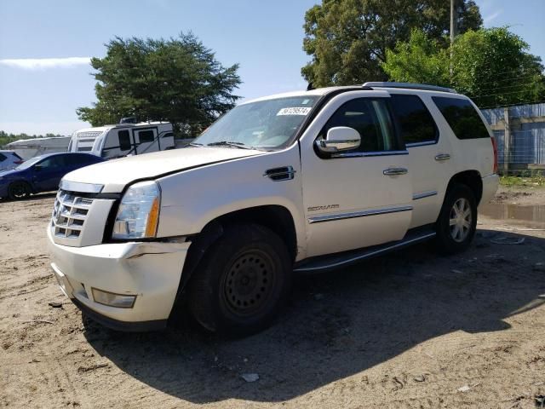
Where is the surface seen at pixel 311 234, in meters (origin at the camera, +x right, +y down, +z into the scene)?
(0.32, 0.25, 3.81)

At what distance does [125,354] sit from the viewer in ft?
11.0

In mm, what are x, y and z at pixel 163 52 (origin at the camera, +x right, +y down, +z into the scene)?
(-7875, -10939, 33438)

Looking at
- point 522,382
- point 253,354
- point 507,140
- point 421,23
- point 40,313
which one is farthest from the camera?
point 421,23

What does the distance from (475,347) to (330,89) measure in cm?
247

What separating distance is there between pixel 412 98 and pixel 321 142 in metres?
1.83

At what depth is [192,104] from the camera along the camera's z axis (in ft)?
110

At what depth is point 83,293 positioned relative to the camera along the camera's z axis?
3.31 meters

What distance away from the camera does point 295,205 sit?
3.67 meters

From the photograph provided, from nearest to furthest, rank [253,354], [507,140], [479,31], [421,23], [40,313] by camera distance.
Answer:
[253,354] → [40,313] → [507,140] → [479,31] → [421,23]

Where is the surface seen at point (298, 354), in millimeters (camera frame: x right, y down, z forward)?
(183, 1058, 3271)

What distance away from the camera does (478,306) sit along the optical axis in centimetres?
399

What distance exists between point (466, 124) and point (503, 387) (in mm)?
3678

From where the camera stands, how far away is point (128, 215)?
305 centimetres

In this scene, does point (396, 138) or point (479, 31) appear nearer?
point (396, 138)

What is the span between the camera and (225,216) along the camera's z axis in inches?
136

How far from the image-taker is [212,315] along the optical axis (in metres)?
3.30

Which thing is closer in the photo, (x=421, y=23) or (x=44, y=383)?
(x=44, y=383)

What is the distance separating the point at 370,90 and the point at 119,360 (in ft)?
10.7

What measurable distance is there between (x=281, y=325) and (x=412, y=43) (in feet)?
59.2

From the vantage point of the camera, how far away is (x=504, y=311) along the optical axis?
3.88 m

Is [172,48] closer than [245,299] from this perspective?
No

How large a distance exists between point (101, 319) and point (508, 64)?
1740 cm
